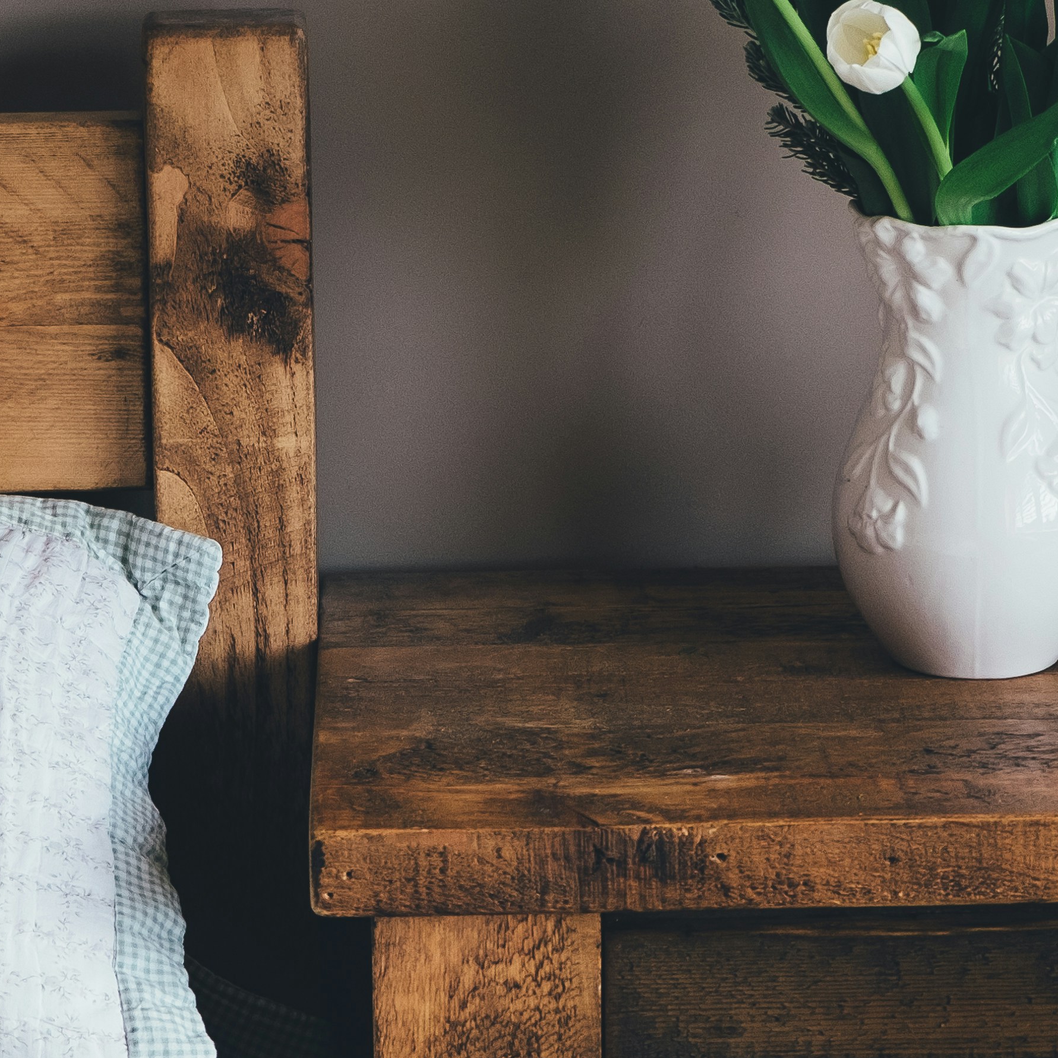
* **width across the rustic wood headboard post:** 79 mm
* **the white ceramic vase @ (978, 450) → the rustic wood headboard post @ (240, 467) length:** 365 mm
